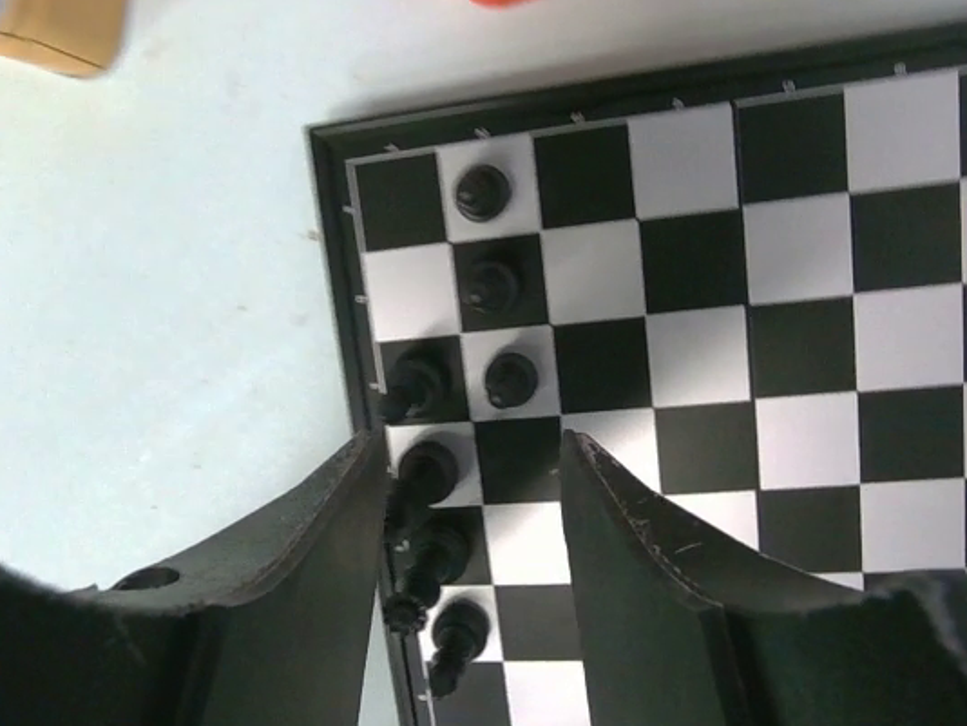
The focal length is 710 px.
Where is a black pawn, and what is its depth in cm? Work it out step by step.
Position in the image: (462, 623)
Opposite edges: (431, 691), (474, 606)
Apparent size = √((474 - 431)² + (691 - 606)²) = 95 px
Real size ≈ 3.8 cm
Depth = focal length · real size / apparent size = 710 · 3.8 / 95 = 28.4 cm
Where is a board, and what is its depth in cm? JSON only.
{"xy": [781, 256], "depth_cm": 25.1}
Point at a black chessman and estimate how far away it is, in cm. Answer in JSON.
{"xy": [442, 549], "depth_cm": 28.4}
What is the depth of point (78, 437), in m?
0.342
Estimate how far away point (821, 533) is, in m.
0.266
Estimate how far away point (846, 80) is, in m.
0.237
